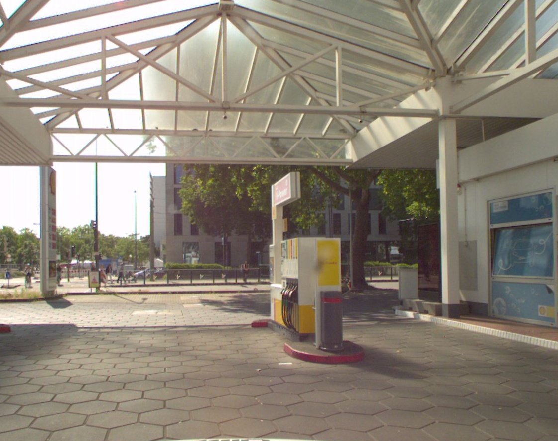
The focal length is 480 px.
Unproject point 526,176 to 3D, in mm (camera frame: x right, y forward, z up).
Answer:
(5217, 11165, 883)

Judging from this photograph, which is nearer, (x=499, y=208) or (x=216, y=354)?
(x=216, y=354)

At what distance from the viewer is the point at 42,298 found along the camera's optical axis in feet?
60.6

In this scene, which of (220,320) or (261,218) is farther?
(261,218)

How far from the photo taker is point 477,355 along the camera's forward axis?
7.83 meters

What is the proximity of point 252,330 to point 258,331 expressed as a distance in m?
0.22

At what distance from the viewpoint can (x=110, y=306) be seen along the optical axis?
670 inches

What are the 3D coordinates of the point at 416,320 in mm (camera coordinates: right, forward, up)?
(3390, 12550, -2523)

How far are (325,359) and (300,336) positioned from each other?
1.28 meters

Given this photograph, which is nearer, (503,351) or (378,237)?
(503,351)

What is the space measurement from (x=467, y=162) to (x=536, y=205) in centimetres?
239

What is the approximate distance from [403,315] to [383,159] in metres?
5.78

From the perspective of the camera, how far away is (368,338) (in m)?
9.63

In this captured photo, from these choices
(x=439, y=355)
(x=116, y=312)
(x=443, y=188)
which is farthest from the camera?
(x=116, y=312)

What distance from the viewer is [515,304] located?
37.2ft

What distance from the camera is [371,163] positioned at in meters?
17.7

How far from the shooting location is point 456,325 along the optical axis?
11303mm

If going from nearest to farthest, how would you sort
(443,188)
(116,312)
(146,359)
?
(146,359) < (443,188) < (116,312)

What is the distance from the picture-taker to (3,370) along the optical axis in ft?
20.8

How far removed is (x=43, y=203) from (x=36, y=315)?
355 inches

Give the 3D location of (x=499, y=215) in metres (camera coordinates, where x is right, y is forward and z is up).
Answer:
(5.03, 11.95, 0.07)

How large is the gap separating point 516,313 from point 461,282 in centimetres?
199

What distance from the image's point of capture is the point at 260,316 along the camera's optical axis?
1374cm
